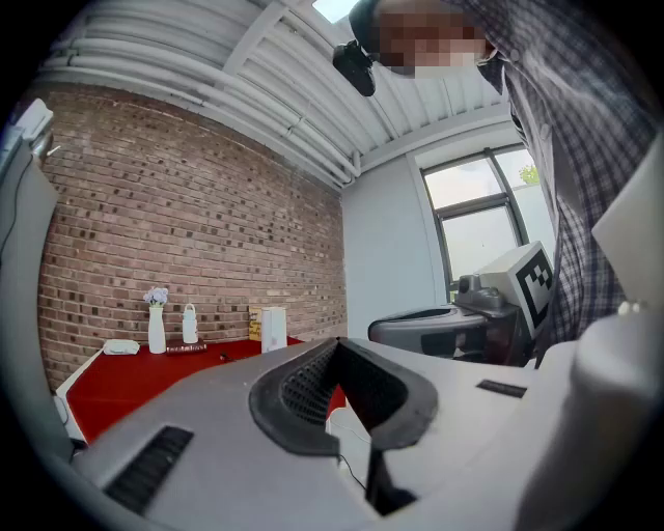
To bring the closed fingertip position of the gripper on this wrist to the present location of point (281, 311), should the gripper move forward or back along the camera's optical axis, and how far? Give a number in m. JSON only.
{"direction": "forward", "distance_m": 0.713}

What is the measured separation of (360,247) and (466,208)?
52.22 inches

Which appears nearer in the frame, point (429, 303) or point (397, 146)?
point (429, 303)

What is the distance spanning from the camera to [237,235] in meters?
1.06

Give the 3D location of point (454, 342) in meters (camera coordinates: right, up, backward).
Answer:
(0.099, -0.066, -0.103)

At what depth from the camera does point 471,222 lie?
4.493 ft

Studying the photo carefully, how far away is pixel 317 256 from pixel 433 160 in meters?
1.87

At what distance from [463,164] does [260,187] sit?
7.589 ft

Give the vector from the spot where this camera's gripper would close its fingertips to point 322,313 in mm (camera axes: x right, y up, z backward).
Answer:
(-142, -487, -1508)

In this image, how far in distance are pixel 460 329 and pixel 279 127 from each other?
5.725 ft

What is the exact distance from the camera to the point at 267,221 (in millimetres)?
1272

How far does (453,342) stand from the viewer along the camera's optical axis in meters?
0.10

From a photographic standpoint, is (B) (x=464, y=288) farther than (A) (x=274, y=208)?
No

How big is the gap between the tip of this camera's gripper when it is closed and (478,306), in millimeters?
134

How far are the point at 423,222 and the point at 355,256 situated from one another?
906 millimetres

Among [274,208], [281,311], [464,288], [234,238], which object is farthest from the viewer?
[274,208]

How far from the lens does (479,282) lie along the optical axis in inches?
5.38

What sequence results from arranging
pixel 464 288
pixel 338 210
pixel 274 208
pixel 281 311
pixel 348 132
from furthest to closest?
pixel 338 210 → pixel 348 132 → pixel 274 208 → pixel 281 311 → pixel 464 288

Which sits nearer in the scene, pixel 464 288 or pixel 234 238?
pixel 464 288

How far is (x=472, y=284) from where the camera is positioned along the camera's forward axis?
0.447ft

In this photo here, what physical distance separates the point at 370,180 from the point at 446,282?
157.8cm

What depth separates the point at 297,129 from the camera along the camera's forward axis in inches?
48.01

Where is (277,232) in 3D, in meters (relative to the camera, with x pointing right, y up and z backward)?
(-0.512, 0.273, -1.343)

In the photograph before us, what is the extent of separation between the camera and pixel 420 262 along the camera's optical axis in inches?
57.93

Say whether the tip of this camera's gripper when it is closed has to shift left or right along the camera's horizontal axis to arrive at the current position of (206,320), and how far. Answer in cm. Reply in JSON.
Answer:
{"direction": "left", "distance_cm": 83.3}

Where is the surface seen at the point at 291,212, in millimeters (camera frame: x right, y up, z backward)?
(-436, 512, -1492)

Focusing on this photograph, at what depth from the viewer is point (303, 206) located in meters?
1.64
